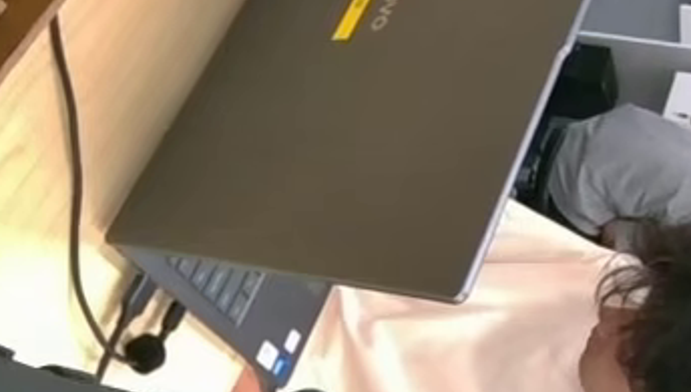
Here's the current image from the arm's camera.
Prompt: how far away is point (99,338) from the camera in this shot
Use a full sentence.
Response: Point (99,338) has a depth from the camera of 52.4 cm.

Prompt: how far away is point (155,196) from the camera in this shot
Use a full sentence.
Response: Point (155,196) has a depth from the camera of 51.2 cm.

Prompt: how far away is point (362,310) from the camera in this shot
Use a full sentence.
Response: Point (362,310) has a depth from the camera of 101.6 cm.

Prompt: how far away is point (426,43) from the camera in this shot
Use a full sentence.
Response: Point (426,43) has a depth from the camera of 44.7 cm.

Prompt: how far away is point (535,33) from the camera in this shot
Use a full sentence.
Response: Point (535,33) has a depth from the camera of 40.2 cm.

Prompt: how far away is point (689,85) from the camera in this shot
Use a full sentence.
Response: Point (689,85) has a depth from the camera of 296.0 cm.

